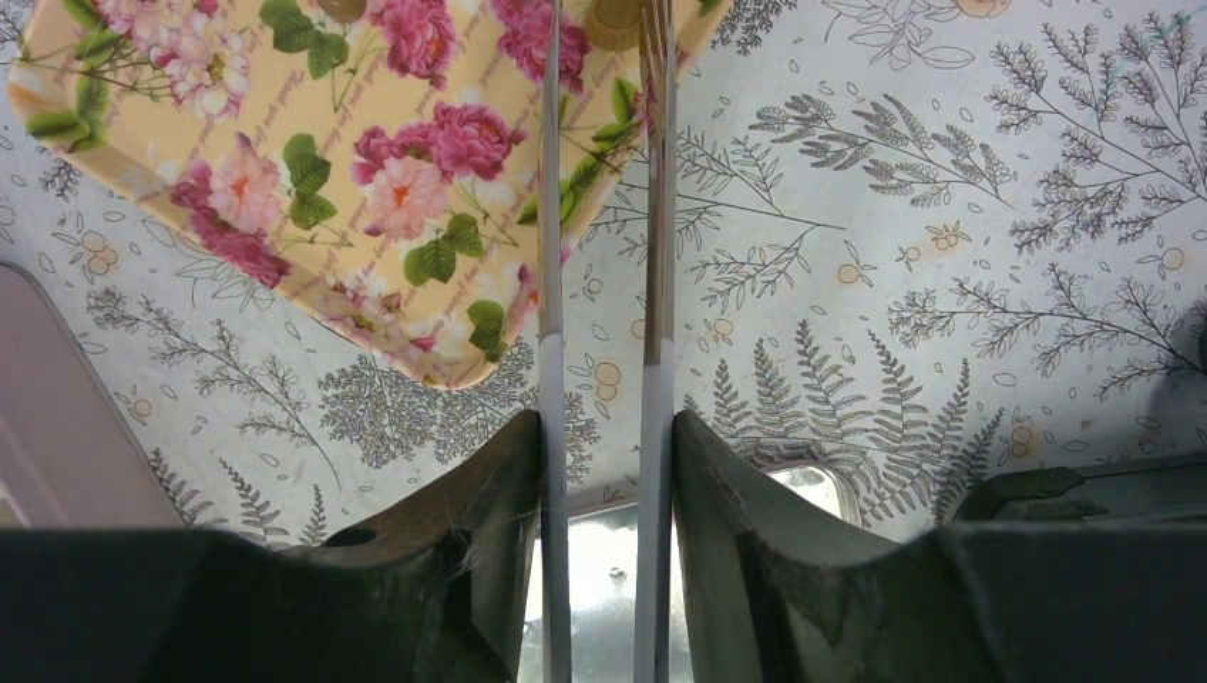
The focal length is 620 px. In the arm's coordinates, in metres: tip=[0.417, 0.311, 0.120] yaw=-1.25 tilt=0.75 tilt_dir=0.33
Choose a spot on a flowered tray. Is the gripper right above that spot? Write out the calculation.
Flowered tray: at (320, 141)
Spot straight below the gripper: (611, 358)
Error right in the image ≈ -0.115 m
Error up in the image ≈ 0.089 m
Image right, in the arm's axes = (cos(yaw), sin(yaw)) = (cos(-1.25), sin(-1.25)) = (0.315, -0.949)
Image up, in the arm's axes = (-sin(yaw), cos(yaw)) = (0.949, 0.315)
Move = error right × image right + error up × image up = -0.115 × (0.315, -0.949) + 0.089 × (0.949, 0.315) = (0.048, 0.137) m
Target = tip + move = (0.417, 0.311) + (0.048, 0.137) = (0.465, 0.448) m
Distance to move = √(0.048² + 0.137²) = 0.145 m
Lined up (within 0.02 m)? 0.145 ≥ 0.02, so no
